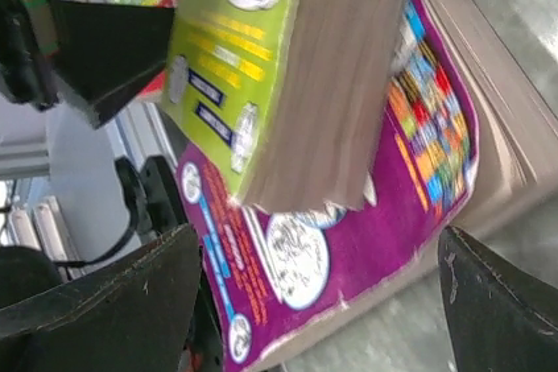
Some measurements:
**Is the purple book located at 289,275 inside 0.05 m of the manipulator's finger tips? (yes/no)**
No

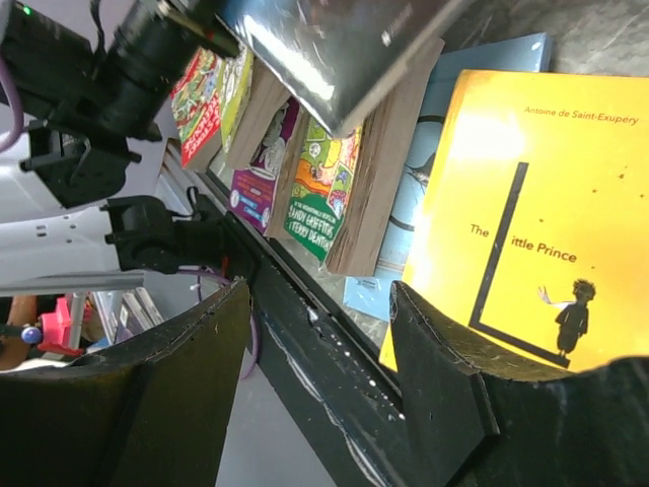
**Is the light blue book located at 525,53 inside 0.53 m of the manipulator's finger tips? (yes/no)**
Yes

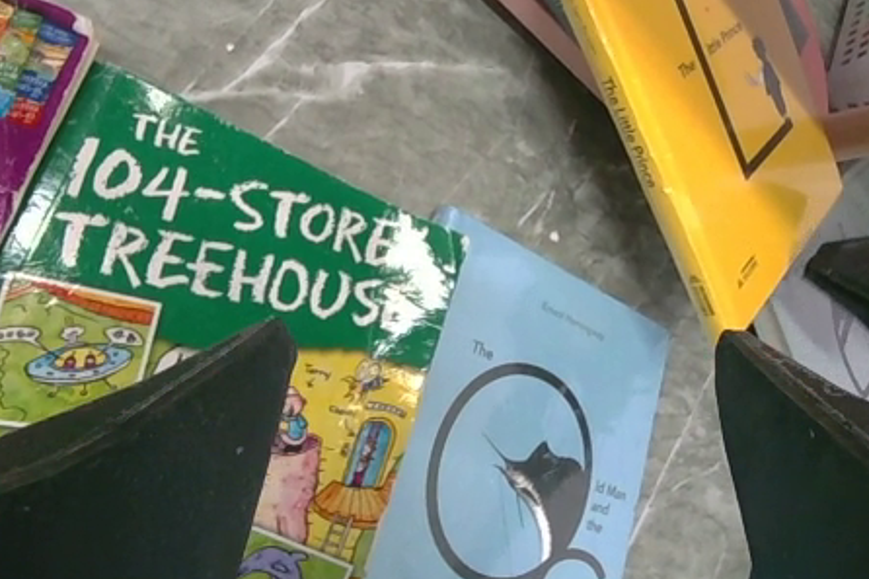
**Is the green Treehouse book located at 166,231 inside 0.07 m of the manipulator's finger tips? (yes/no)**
No

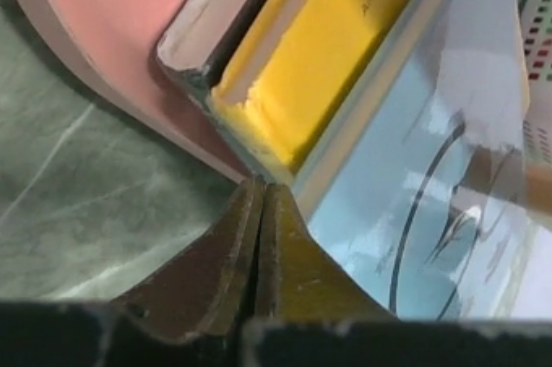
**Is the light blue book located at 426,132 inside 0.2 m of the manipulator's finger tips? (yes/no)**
Yes

